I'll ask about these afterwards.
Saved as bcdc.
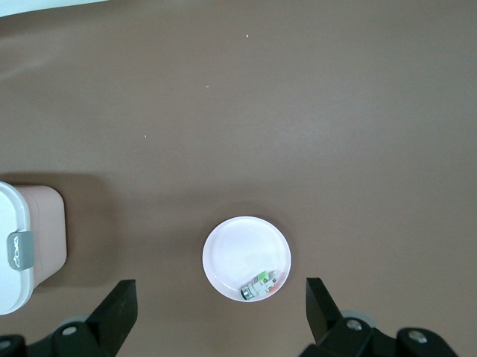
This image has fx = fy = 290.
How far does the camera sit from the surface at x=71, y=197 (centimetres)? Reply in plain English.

The surface at x=71, y=197 appears at a camera distance of 63.3cm.

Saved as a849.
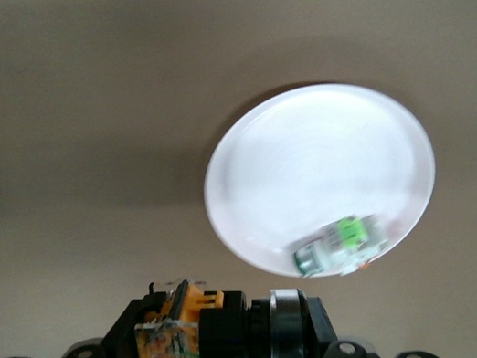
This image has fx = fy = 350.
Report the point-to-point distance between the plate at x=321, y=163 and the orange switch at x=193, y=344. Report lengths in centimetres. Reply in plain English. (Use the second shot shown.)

In the real scene, the plate at x=321, y=163 and the orange switch at x=193, y=344 are separated by 19.7cm, point to point.

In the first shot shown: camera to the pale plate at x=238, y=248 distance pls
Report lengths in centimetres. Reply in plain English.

The pale plate at x=238, y=248 lies at roughly 61.3cm from the camera.

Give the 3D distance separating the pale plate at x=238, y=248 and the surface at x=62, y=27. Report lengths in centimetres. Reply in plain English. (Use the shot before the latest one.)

The estimated distance from the surface at x=62, y=27 to the pale plate at x=238, y=248 is 59.9cm.

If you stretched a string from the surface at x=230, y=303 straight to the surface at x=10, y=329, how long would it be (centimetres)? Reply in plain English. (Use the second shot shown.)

The distance separating the surface at x=230, y=303 and the surface at x=10, y=329 is roughly 40.2cm.

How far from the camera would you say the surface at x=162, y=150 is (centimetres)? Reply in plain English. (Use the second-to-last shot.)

As far as I can tell, the surface at x=162, y=150 is 61.0cm from the camera.

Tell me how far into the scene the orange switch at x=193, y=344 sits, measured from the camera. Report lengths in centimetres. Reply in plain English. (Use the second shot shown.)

The distance from the camera to the orange switch at x=193, y=344 comes out to 12.8cm.

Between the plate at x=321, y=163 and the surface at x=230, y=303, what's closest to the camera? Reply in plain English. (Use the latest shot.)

Checking the plate at x=321, y=163 against the surface at x=230, y=303, the one with less depth is the surface at x=230, y=303.

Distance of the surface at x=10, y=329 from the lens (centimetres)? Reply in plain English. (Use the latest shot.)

The surface at x=10, y=329 has a depth from the camera of 41.3cm.

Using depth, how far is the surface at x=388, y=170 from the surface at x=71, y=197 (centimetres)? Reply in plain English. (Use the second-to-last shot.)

The segment joining the surface at x=388, y=170 and the surface at x=71, y=197 has a length of 67.5cm.

